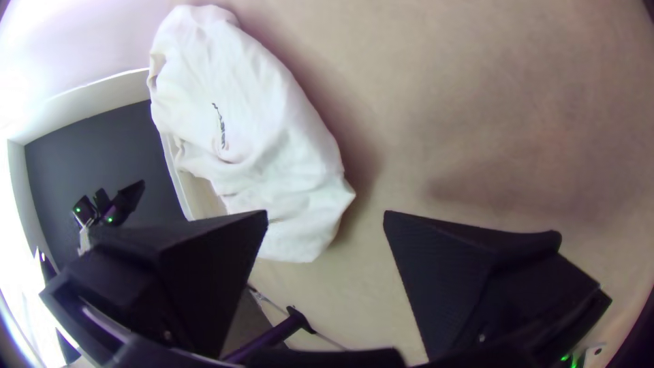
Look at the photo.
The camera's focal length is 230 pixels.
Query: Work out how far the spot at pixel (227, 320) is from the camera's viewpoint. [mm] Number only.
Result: 71
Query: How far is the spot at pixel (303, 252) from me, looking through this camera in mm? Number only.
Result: 184
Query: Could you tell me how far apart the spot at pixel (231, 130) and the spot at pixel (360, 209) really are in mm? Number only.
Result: 139
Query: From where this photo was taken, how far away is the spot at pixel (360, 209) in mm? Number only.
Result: 153
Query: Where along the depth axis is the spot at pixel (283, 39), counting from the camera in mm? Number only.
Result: 157
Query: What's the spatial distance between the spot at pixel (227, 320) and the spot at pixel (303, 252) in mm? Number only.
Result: 116
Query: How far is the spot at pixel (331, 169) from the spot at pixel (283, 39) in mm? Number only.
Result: 103
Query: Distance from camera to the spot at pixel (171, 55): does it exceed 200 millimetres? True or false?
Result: True
